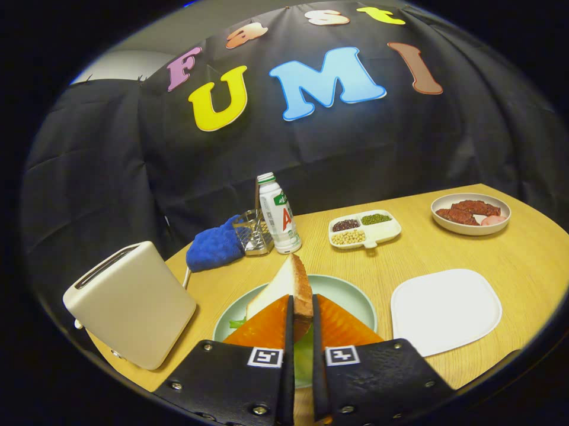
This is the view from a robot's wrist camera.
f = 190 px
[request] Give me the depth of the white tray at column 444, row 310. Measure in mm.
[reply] Somewhere near 152 millimeters.
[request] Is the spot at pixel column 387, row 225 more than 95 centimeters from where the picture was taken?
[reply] Nope.
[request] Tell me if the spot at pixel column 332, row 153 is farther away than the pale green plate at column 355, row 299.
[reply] Yep.
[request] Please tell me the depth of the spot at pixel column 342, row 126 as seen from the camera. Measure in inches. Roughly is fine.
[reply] 22 inches from the camera.
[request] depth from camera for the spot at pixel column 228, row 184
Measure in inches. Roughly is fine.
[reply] 30 inches.
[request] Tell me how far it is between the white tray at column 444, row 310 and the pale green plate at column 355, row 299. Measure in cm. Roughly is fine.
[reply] Looks like 13 centimeters.
